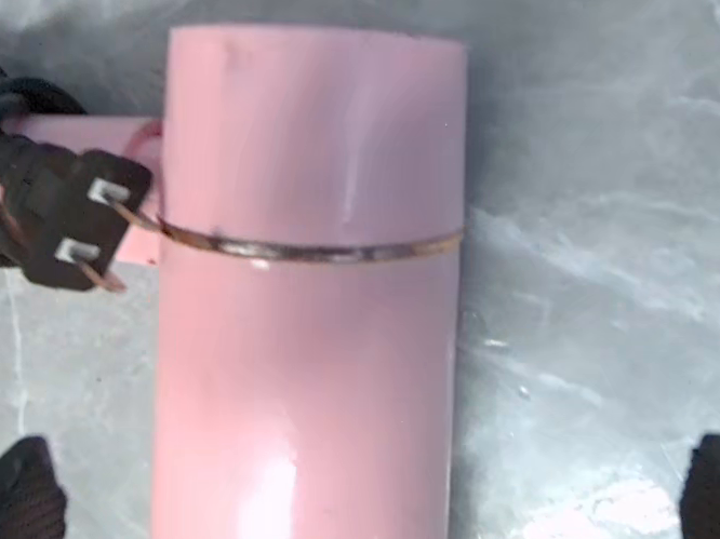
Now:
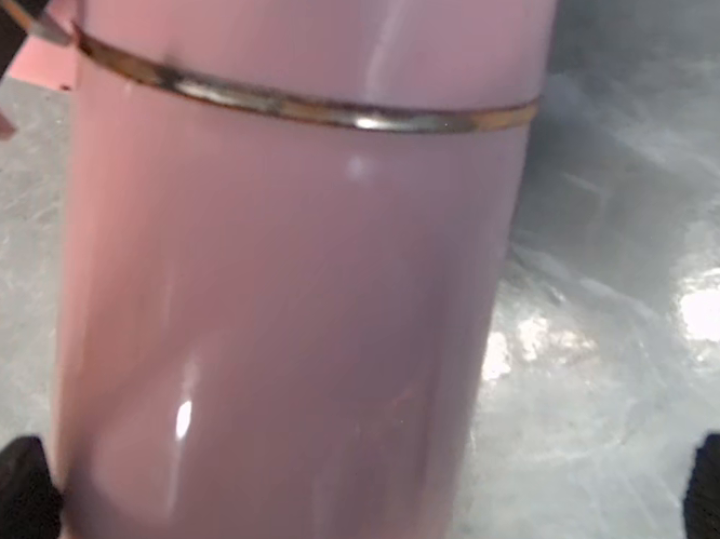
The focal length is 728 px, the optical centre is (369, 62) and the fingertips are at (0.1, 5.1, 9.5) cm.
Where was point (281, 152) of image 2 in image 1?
[291, 283]
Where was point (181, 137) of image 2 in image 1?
[227, 281]
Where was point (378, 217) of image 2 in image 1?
[356, 320]
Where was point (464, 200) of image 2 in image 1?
[414, 303]
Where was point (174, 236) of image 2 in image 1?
[225, 340]
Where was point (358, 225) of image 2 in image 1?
[344, 327]
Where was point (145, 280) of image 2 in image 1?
[208, 372]
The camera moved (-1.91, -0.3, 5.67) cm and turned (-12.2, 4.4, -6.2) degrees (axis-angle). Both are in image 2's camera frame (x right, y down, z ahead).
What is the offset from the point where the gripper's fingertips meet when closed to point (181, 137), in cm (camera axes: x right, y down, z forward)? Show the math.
In image 1: (227, 281)
Lens distortion: small, but non-square pixels can throw off triangulation
Depth by eye ~ 8.0 cm
Right of the camera = (x - centre x) * depth / focal length = (181 - 369) * 8.0 / 728 = -2.1 cm
Down from the camera = (y - centre y) * depth / focal length = (137 - 62) * 8.0 / 728 = 0.8 cm
Offset = (right, down, depth) - fingertips = (-2.1, 0.8, 8.0) - (0.1, 5.1, 9.5) = (-2.2, -4.3, -1.5) cm
Between the fingers? no
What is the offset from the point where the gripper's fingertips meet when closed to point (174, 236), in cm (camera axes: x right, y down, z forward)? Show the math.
In image 1: (225, 340)
Lens distortion: small, but non-square pixels can throw off triangulation
Depth by eye ~ 8.1 cm
Right of the camera = (x - centre x) * depth / focal length = (174 - 369) * 8.1 / 728 = -2.2 cm
Down from the camera = (y - centre y) * depth / focal length = (236 - 62) * 8.1 / 728 = 1.9 cm
Offset = (right, down, depth) - fingertips = (-2.2, 1.9, 8.1) - (0.1, 5.1, 9.5) = (-2.3, -3.2, -1.4) cm
Between the fingers? no
